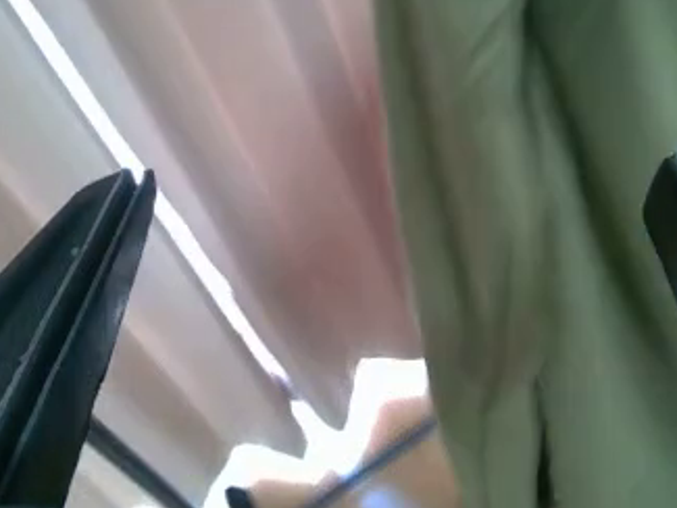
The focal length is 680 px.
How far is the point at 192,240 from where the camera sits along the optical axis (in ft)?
2.470

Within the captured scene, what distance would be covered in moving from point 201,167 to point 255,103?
0.292 ft

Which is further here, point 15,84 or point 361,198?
point 361,198

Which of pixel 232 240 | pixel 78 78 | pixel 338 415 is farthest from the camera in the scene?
pixel 338 415

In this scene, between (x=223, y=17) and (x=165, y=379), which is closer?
(x=223, y=17)

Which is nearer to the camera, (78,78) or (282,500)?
(78,78)

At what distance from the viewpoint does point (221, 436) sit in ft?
3.719

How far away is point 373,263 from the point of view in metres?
0.936

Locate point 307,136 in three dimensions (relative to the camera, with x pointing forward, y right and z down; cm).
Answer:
(74.5, -3.7, -13.0)

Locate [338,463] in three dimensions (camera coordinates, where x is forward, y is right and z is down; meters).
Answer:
(1.153, -0.003, 0.351)

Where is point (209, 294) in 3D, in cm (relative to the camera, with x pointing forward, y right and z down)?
(82.6, -15.9, 4.9)

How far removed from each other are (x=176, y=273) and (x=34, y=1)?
0.346 meters

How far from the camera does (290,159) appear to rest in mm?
778

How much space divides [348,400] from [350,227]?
0.400 metres

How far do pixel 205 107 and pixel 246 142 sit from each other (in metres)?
0.072

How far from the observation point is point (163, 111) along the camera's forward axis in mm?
637

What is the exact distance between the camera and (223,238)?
0.772 m

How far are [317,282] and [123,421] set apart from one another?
325mm

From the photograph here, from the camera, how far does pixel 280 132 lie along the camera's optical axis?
74.5 cm

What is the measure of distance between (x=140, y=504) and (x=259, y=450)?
205 millimetres

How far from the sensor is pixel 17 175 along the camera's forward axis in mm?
665

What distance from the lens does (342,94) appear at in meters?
0.741

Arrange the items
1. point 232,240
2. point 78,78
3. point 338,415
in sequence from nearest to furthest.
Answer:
point 78,78, point 232,240, point 338,415
